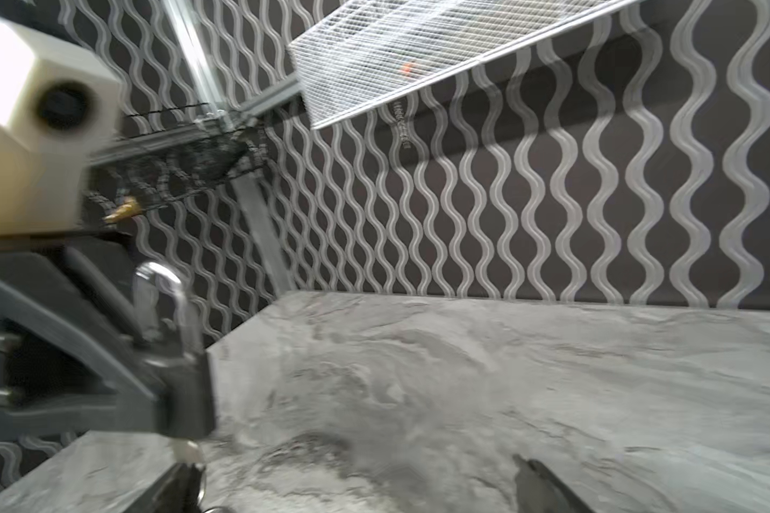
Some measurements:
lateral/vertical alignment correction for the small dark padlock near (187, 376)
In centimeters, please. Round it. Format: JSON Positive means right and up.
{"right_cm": -5, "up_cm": 0}
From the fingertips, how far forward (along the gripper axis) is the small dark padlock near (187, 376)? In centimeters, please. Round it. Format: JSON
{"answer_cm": 3}
